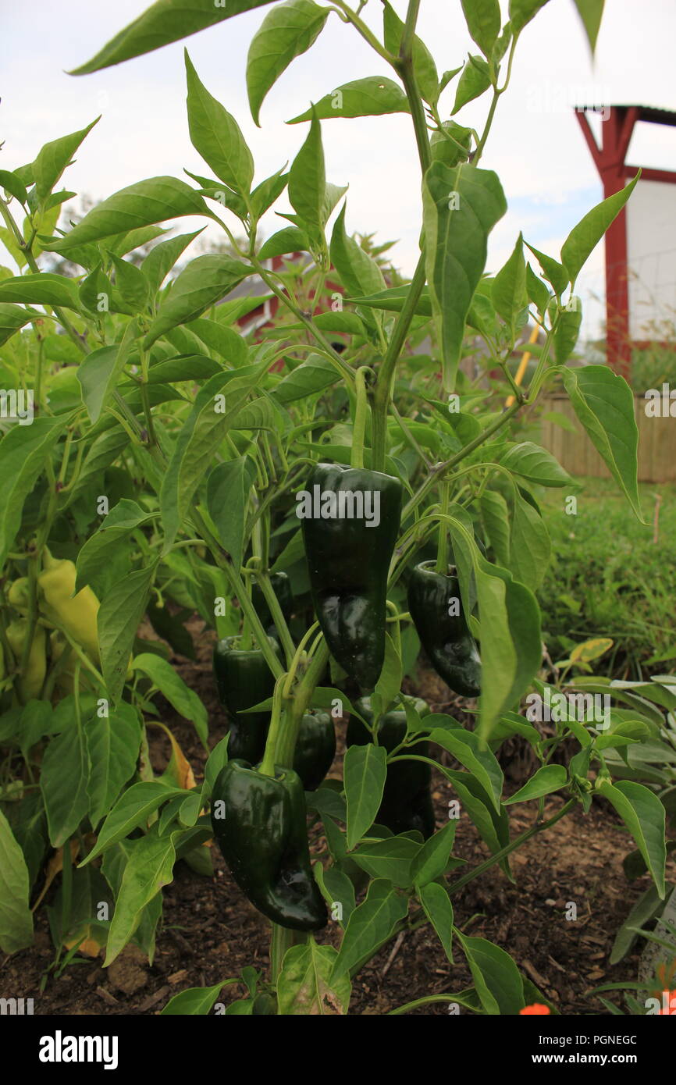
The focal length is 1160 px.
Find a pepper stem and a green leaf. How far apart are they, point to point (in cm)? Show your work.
Pepper stem: pixel (273, 729), depth ≈ 65.6 cm
Green leaf: pixel (456, 247), depth ≈ 49.4 cm
Gap across the image ≈ 24.8 cm
Depth gap = 65.6 - 49.4 = 16.2 cm
Straight-line distance = sqrt(gap across the image^2 + depth gap^2) = sqrt(24.8^2 + 16.2^2) = 29.6 cm
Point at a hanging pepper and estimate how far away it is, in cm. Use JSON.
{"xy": [350, 561], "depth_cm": 57.7}
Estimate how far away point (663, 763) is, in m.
0.917
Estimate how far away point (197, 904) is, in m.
0.951
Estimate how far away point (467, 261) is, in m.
0.492
